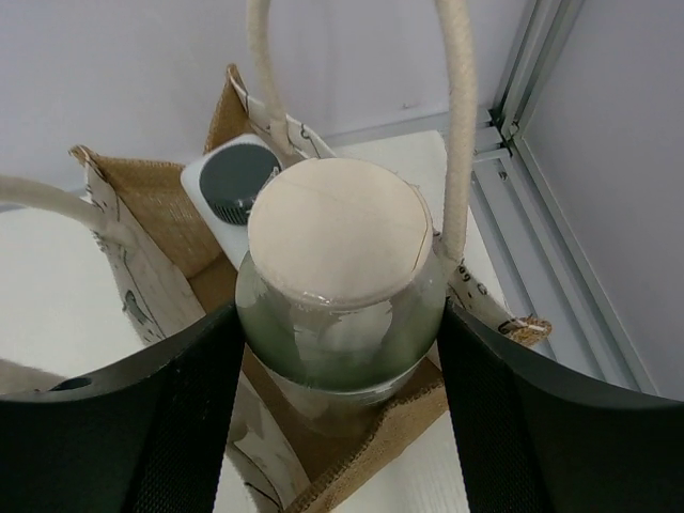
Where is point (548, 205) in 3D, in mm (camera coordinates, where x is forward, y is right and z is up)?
(403, 196, 52)

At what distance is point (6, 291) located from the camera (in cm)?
35.7

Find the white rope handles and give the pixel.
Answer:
[457,128]

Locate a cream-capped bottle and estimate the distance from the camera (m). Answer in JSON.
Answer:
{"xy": [337, 230], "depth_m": 0.095}

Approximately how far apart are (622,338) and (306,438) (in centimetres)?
27.0

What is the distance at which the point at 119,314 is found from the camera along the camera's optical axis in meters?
0.342

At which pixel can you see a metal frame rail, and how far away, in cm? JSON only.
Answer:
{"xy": [534, 214], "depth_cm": 39.1}

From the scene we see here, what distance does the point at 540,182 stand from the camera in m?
0.414

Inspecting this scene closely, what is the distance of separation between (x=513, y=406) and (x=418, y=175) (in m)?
0.325

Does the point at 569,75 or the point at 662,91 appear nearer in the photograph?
the point at 662,91

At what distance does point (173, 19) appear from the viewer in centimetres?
29.3

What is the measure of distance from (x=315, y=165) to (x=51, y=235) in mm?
382

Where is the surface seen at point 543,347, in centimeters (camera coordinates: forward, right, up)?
(32.7, 15.5, -7.0)

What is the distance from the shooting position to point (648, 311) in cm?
32.5

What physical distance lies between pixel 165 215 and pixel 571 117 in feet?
1.132

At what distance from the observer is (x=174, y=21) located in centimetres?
29.5

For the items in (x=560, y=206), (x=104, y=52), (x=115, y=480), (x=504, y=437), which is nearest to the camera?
(x=115, y=480)

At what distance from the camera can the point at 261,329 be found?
0.380 ft

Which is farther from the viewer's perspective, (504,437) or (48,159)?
(48,159)

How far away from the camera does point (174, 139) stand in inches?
15.27
